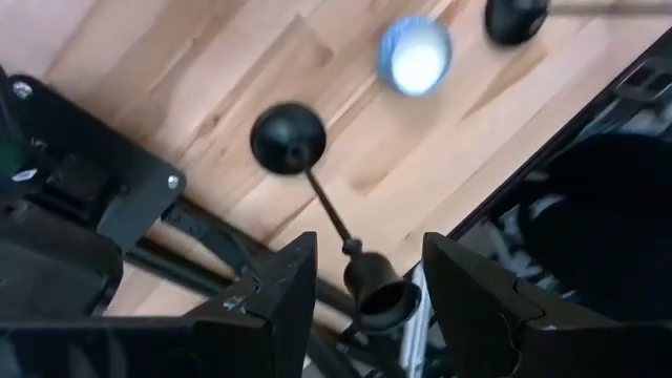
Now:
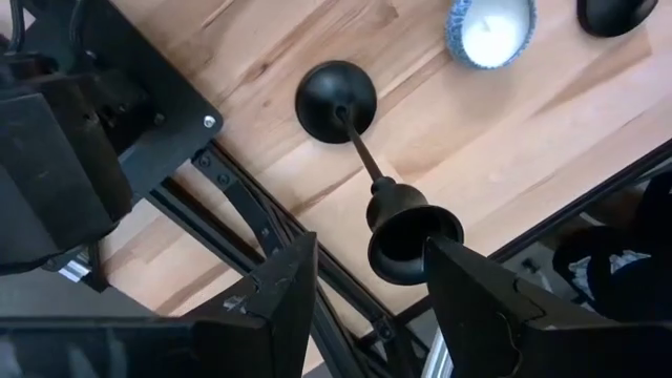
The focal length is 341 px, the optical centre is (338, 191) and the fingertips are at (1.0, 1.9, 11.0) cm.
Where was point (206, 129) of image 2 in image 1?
[171, 190]
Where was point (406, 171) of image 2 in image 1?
[362, 186]
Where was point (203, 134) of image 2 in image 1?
[169, 195]
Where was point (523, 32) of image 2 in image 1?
[443, 57]
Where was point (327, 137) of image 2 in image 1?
[285, 170]
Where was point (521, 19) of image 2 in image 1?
[440, 46]
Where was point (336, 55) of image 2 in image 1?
[282, 97]
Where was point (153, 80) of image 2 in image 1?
[110, 155]
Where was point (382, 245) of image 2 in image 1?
[364, 305]
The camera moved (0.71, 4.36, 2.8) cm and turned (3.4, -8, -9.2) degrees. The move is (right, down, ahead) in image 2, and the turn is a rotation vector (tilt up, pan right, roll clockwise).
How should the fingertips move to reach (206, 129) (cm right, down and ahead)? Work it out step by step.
Match in image 1: (171, 190)
Lens distortion: small
Corrected for the turn = (171, 190) rotated by (-3.4, 8, 9.2) degrees = (227, 188)
Shift in y = 188 - 129 = 59 px
Pixels from centre = 188 - 191 = -3 px
Depth = (focal length * move down - pixels from centre * move ahead) / shift = (341 * 4.36 - (-3) * 2.8) / 59 = (1486.76 - (-8.4)) / 59 = 1495.16 / 59 = 25.3 cm
Right of the camera = (x - centre x) * depth / focal length = (206 - 338) * 25.3 / 341 = -9.8 cm
Down from the camera = (y - centre y) * depth / focal length = (129 - 191) * 25.3 / 341 = -4.6 cm
From the fingertips = (right, down, depth) - fingertips = (-9.8, -4.6, 25.3) - (1.0, 1.9, 11.0) = (-10.8, -6.5, 14.3) cm
Between the fingers? no
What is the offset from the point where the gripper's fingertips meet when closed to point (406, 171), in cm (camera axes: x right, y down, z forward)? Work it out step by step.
Match in image 1: (362, 186)
Lens distortion: small
Corrected for the turn = (362, 186) rotated by (-3.4, 8, 9.2) degrees = (409, 214)
Shift in y = 214 - 171 = 43 px
Pixels from centre = 214 - 191 = 23 px
Depth = (focal length * move down - pixels from centre * move ahead) / shift = (341 * 4.36 - 23 * 2.8) / 43 = (1486.76 - 64.4) / 43 = 1422.36 / 43 = 33.1 cm
Right of the camera = (x - centre x) * depth / focal length = (406 - 338) * 33.1 / 341 = 6.6 cm
Down from the camera = (y - centre y) * depth / focal length = (171 - 191) * 33.1 / 341 = -1.9 cm
From the fingertips = (right, down, depth) - fingertips = (6.6, -1.9, 33.1) - (1.0, 1.9, 11.0) = (5.6, -3.8, 22.1) cm
Between the fingers? no
